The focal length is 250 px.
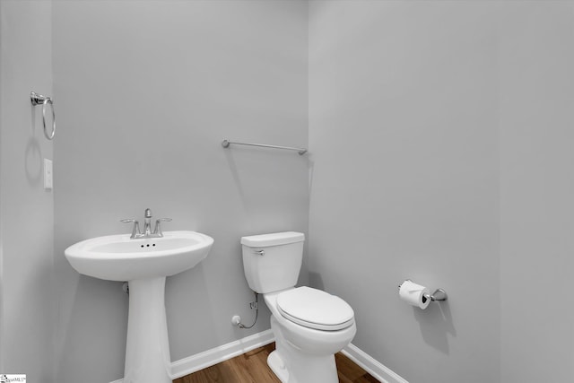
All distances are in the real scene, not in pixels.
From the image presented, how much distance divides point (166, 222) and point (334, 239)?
3.47 feet

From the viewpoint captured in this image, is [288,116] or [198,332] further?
[288,116]

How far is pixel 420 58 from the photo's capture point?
119 cm

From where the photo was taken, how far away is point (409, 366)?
4.07 ft

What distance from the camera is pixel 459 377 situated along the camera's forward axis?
3.42ft

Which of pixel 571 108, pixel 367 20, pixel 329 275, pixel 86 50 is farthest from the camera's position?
pixel 329 275

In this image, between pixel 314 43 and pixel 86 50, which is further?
pixel 314 43

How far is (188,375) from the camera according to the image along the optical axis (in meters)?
1.41

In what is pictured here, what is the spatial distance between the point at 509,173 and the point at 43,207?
6.07ft

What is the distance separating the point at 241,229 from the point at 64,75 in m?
1.19

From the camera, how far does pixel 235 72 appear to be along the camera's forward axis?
5.25 ft

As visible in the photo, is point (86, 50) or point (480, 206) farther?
point (86, 50)

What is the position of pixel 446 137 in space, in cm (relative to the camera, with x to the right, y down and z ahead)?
(71, -24, 109)

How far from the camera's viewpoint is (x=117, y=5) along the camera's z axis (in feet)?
4.18

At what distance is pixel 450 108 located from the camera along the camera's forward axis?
1077mm

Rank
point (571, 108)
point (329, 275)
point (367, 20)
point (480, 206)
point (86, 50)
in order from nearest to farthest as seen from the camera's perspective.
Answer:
1. point (571, 108)
2. point (480, 206)
3. point (86, 50)
4. point (367, 20)
5. point (329, 275)

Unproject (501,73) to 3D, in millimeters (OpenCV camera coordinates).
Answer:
(806, -444, 923)

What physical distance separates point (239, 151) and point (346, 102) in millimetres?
765

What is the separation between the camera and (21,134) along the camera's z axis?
86cm

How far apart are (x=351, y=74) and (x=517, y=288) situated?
134cm

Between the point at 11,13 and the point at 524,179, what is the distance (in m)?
1.82

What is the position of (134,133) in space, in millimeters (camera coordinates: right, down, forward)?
(-809, -310, 1310)

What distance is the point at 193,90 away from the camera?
4.82 ft
